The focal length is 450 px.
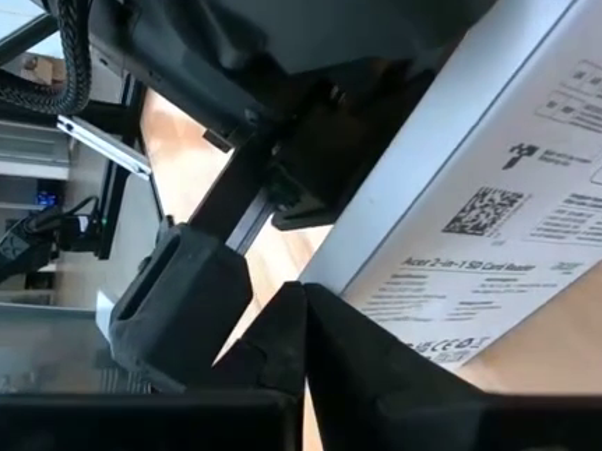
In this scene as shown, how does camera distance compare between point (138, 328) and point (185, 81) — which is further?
point (185, 81)

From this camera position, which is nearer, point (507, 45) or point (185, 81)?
point (507, 45)

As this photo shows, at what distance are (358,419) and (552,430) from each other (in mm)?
33

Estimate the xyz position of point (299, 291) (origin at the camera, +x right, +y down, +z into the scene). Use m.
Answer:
(-0.001, 0.014, 0.099)

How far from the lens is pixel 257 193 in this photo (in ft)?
0.414

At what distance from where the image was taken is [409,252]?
4.21 inches

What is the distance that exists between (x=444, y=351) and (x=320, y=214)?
0.067 meters

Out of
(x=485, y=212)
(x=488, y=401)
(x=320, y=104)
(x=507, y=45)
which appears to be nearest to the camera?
(x=488, y=401)

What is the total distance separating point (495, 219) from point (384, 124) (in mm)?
43

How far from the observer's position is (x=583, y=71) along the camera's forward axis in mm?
84

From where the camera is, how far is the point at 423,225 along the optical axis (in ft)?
0.334

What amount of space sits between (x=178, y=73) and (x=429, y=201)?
7.0 centimetres

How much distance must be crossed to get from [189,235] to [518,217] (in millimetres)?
78

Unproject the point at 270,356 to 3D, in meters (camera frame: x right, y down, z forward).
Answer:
(-0.005, 0.020, 0.068)

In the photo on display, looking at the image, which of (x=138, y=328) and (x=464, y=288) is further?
(x=464, y=288)

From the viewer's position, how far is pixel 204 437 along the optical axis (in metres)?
0.034

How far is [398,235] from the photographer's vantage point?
101 mm

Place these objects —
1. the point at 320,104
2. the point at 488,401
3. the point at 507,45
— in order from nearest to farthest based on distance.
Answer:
the point at 488,401, the point at 507,45, the point at 320,104

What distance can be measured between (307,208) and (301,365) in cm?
7.4

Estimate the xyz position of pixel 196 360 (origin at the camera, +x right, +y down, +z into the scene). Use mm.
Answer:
(-23, 30, 98)

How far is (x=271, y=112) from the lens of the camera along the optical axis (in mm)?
120

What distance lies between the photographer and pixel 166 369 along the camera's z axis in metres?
0.093

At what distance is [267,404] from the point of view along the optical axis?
35mm
